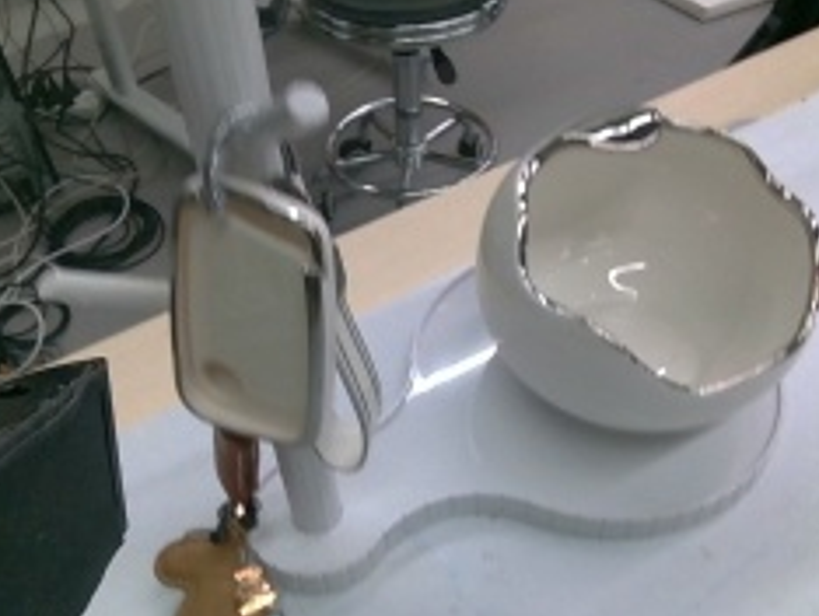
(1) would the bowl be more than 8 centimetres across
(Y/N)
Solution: Y
